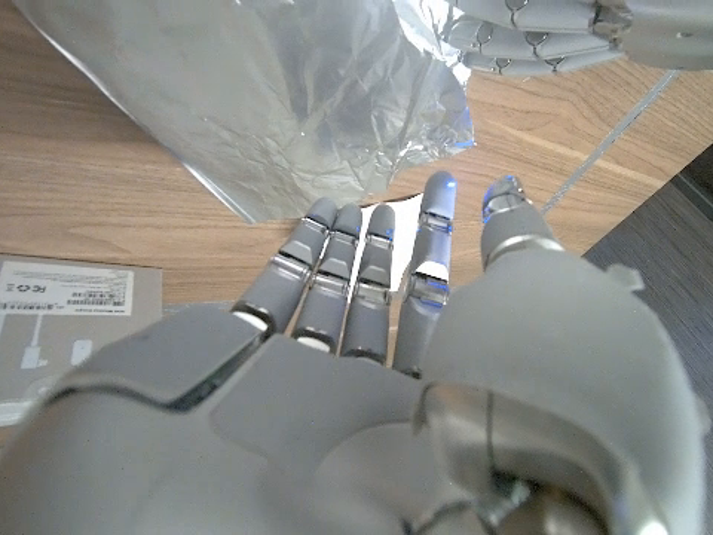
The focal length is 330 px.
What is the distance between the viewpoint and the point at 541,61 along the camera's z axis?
0.614 ft

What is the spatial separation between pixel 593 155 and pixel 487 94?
191 millimetres

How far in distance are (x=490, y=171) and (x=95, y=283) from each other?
349 mm

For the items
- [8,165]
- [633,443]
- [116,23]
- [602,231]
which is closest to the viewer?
[633,443]

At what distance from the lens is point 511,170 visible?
1.092 ft

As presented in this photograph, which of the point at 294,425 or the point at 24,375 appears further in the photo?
the point at 24,375

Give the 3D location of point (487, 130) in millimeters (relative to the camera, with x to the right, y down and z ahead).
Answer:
(117, -112, 284)

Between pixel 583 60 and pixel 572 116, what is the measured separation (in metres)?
0.14

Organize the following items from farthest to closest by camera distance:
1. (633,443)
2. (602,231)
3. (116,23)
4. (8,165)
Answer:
1. (602,231)
2. (8,165)
3. (116,23)
4. (633,443)

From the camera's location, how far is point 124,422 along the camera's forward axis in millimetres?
54

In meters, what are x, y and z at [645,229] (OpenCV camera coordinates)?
(1.320, -0.160, 1.372)

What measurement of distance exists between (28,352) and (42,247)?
0.07m

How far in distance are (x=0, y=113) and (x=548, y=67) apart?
11.76 inches

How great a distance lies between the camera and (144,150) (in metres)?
0.23

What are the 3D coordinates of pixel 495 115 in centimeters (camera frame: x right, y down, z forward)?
(11.9, -12.0, 27.3)

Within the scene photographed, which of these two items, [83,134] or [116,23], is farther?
[83,134]

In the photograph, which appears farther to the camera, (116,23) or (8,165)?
(8,165)

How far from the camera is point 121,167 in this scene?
0.23 m

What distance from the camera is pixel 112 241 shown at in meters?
0.27

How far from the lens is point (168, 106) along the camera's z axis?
199 mm

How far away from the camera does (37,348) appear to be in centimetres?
22.7

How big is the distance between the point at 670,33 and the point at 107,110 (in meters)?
0.28

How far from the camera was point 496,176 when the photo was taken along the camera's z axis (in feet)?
1.09
